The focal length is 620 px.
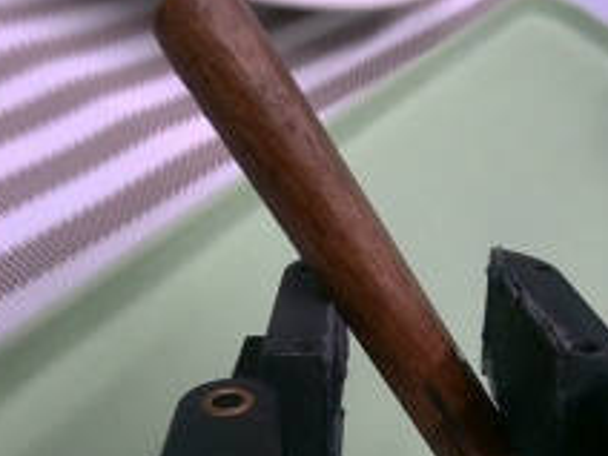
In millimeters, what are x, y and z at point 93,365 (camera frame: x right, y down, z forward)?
(-51, 34, 155)

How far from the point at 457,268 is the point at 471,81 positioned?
114mm

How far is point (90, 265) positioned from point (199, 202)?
0.040 metres

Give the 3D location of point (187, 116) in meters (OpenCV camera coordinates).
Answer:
(-0.040, -0.039, 0.226)

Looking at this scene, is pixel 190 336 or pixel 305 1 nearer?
pixel 190 336

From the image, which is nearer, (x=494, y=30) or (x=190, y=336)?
(x=190, y=336)

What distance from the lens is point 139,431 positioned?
0.147 meters

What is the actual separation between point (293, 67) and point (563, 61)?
0.156m

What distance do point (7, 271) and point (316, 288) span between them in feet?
0.366

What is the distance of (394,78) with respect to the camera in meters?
0.250

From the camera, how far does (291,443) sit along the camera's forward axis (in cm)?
7.4

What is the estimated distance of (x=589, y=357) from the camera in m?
0.069

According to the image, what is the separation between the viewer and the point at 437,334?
0.087 m

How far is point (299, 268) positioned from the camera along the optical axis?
100 millimetres

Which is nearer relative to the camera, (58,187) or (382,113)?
(58,187)

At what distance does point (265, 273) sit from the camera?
0.186 m

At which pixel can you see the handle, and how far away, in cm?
[328,207], 8.3 cm

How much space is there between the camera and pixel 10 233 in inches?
6.99
